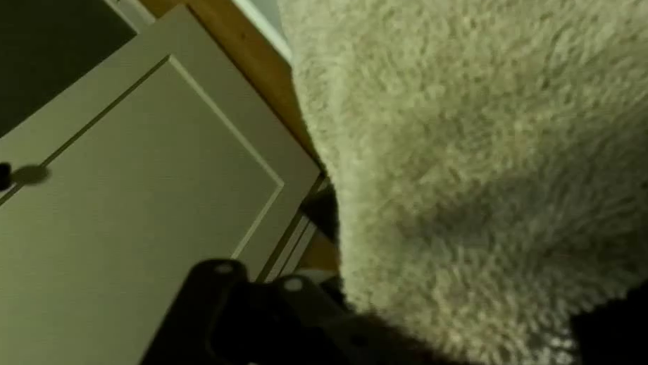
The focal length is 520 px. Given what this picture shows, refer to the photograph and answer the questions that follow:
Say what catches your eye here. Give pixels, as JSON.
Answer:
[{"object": "towel", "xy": [527, 134]}]

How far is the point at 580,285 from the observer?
98 millimetres

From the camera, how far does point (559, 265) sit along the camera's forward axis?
0.325ft

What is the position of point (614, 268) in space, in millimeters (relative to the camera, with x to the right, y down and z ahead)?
(55, 16, 98)

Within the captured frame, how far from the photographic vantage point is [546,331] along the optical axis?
10.0cm

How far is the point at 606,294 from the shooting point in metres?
0.098

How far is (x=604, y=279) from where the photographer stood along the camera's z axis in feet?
0.320

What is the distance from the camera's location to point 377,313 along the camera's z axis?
0.361 feet

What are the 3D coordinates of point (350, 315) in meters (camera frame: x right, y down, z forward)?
(0.005, 0.027, 0.104)

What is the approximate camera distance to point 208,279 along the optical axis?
0.396 ft

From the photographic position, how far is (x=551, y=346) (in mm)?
100
